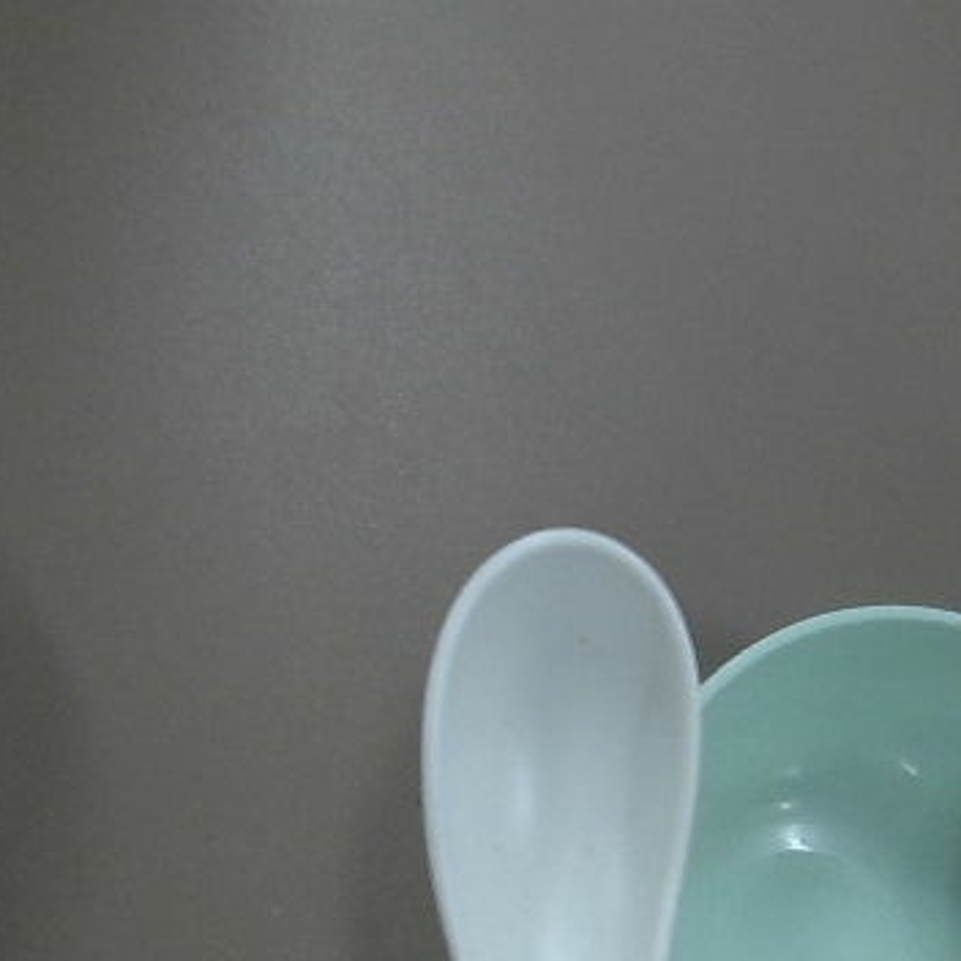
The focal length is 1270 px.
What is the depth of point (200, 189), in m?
0.305
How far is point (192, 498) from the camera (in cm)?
28.0
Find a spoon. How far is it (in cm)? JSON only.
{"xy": [558, 708], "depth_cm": 17.4}
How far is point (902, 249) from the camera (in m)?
0.360
